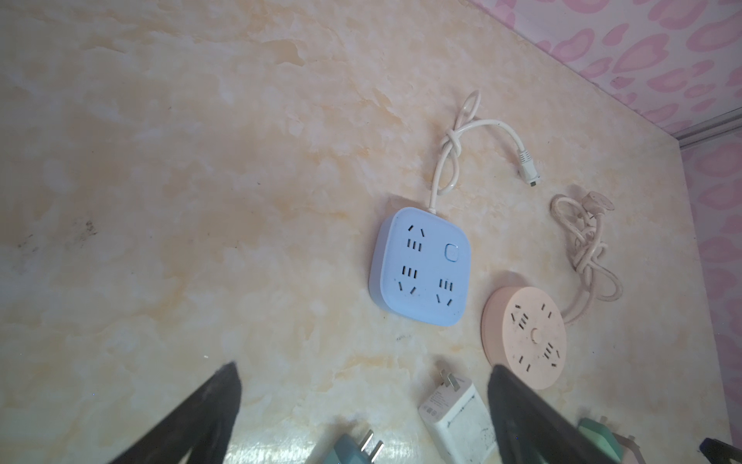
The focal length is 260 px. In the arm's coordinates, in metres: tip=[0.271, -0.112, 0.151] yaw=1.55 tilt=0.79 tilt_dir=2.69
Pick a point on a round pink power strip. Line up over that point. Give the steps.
Round pink power strip: pixel (524, 334)
Spot straight below the gripper: (298, 332)
Offset right in the picture ~ 0.234 m
Offset up in the picture ~ -0.010 m
Picture right, in the arm's axes = (cos(yaw), sin(yaw)) = (cos(1.55), sin(1.55)) = (0.021, 1.000)
Picture up, in the arm's axes = (-sin(yaw), cos(yaw)) = (-1.000, 0.021)
Move = offset right * picture right + offset up * picture up = 0.234 * (0.021, 1.000) + (-0.010) * (-1.000, 0.021) = (0.015, 0.234) m
New position = tip + move = (0.271, -0.112) + (0.015, 0.234) = (0.286, 0.122) m
Length of the move = sqrt(0.015**2 + 0.234**2) = 0.234 m
Lined up to begin with (within 0.02 m)? 0.234 >= 0.02, so no
